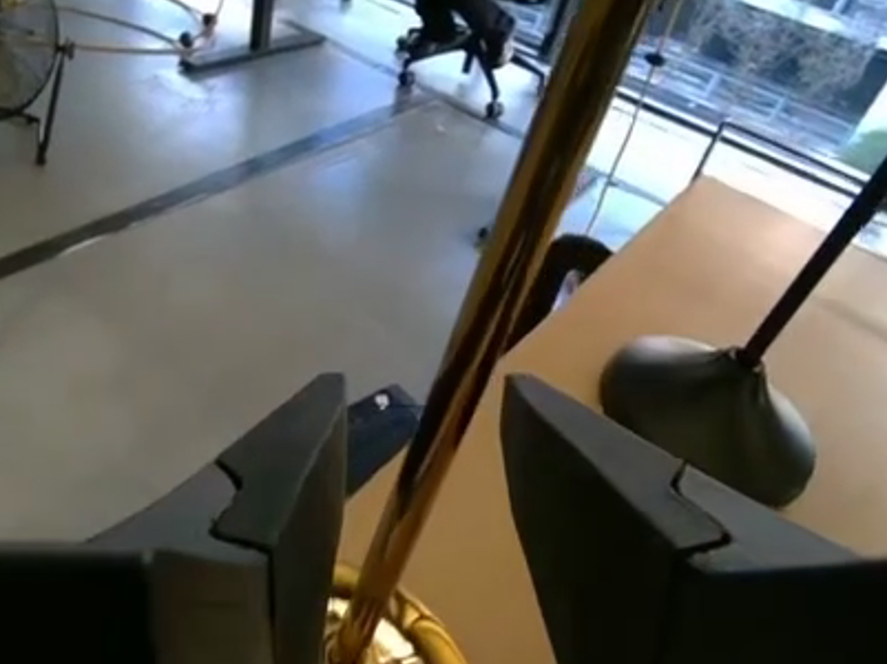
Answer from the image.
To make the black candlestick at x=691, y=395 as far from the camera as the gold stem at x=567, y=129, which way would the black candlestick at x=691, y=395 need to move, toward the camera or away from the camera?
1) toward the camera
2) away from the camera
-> 1
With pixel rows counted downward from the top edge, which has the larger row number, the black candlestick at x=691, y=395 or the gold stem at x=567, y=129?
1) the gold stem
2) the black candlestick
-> 2
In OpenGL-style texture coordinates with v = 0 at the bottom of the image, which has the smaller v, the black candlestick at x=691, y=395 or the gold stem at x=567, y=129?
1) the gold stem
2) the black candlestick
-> 2
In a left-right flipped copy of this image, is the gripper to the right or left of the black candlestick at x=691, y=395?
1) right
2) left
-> 1
